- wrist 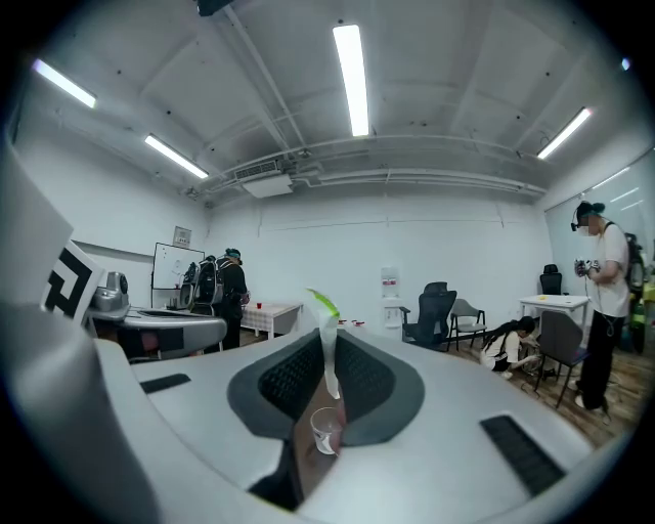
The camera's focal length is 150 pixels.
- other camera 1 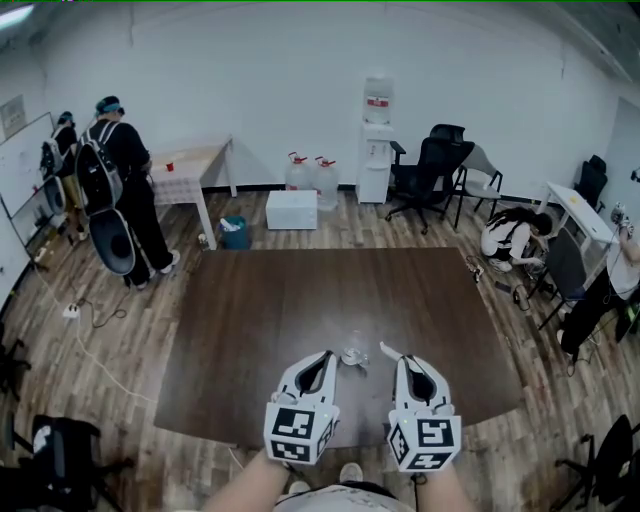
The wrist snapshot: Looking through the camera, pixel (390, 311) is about 2.40 m away.
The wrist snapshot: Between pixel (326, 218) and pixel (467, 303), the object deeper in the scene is pixel (326, 218).
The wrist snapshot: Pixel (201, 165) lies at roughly 2.70 m from the camera.
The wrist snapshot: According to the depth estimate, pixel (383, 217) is 2.92 m from the camera.
